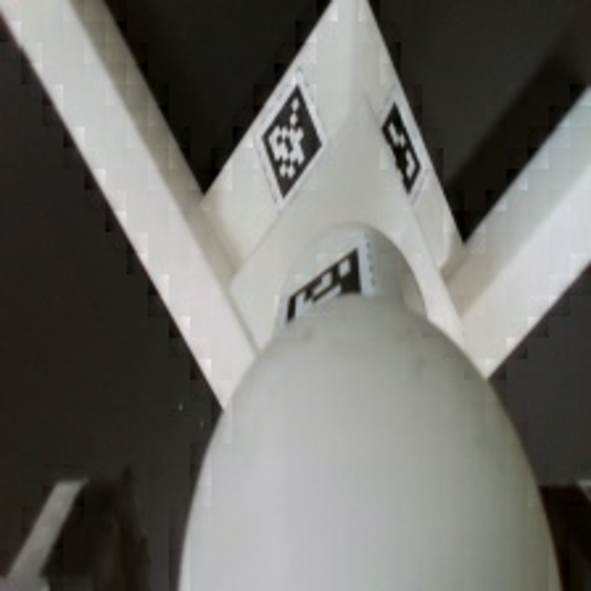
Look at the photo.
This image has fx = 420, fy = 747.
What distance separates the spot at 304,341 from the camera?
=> It's about 2.5in away.
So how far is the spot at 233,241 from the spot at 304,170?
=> Around 1.6in.
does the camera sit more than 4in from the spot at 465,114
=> Yep
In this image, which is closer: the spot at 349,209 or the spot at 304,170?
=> Pretty sure it's the spot at 349,209.
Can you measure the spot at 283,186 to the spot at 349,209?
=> approx 1.9in
